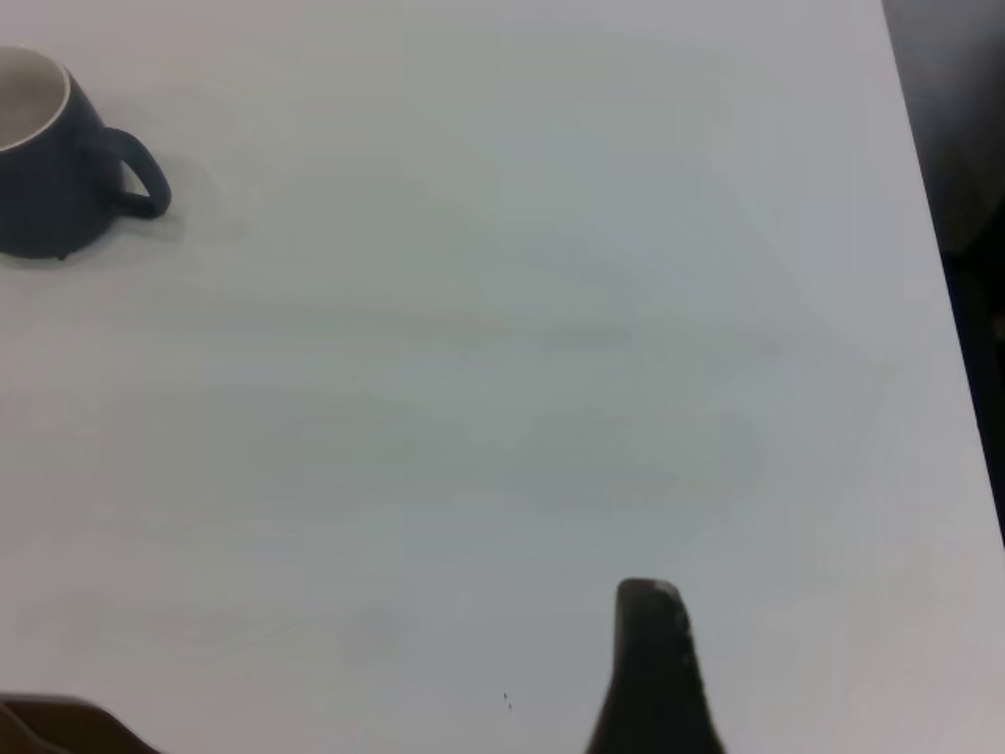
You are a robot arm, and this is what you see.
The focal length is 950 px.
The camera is 471 millimetres above the work surface.
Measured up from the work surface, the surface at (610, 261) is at 0 millimetres.
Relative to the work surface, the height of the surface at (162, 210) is 15 millimetres.
